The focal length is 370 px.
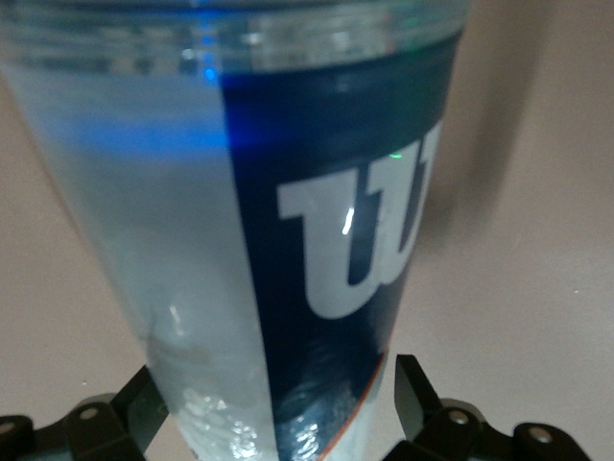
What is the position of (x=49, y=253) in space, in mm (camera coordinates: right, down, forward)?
(-99, 7, 141)

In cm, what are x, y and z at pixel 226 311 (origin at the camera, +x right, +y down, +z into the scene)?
(-2.5, 2.3, 11.0)

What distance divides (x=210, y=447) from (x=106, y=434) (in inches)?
2.14

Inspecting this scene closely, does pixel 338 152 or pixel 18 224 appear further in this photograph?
pixel 18 224

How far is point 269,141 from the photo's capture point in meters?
0.10

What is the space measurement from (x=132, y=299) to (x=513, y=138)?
14.6cm

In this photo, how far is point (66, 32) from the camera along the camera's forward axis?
9.2 centimetres

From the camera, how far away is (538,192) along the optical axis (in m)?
0.14

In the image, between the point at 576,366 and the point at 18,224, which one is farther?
the point at 576,366

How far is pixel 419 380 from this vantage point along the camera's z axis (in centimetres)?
12.7

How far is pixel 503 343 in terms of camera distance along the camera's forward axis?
20.3 cm

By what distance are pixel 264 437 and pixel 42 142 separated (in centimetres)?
12.0

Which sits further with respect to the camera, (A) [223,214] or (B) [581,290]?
(B) [581,290]

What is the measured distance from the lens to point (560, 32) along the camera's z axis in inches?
4.13

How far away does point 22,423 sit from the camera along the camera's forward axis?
98mm

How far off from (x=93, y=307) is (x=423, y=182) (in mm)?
147

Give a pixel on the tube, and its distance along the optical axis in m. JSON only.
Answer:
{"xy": [287, 191], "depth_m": 0.105}

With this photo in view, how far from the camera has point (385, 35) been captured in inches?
3.95
